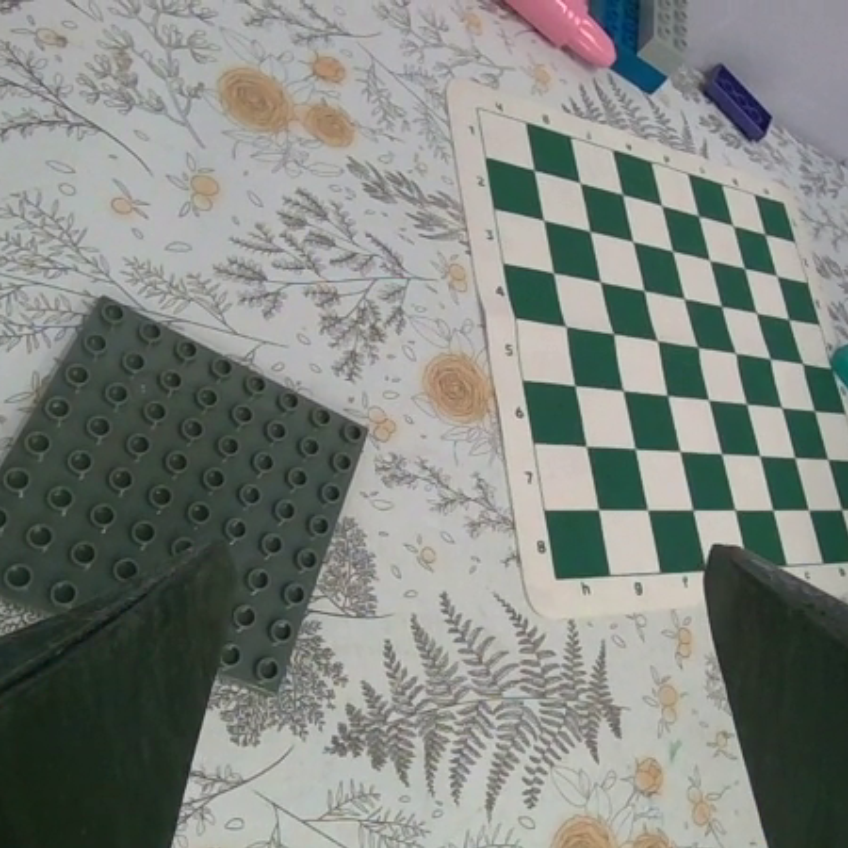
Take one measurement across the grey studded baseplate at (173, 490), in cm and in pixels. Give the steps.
Physical size: about 12.6 cm
Edge pixels: (17, 435), (327, 545)
Size in the image = sqrt((327 - 17)^2 + (545 - 435)^2) = 329 px
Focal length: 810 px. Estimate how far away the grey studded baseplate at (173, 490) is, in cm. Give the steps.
Depth = focal length * physical size / size in the image = 810 * 12.6 / 329 = 31.0 cm
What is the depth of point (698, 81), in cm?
65.0
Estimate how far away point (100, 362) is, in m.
0.32
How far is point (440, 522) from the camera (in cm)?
39.2
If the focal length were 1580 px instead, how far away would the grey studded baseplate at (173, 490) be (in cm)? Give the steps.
Depth = focal length * physical size / size in the image = 1580 * 12.6 / 329 = 60.5 cm
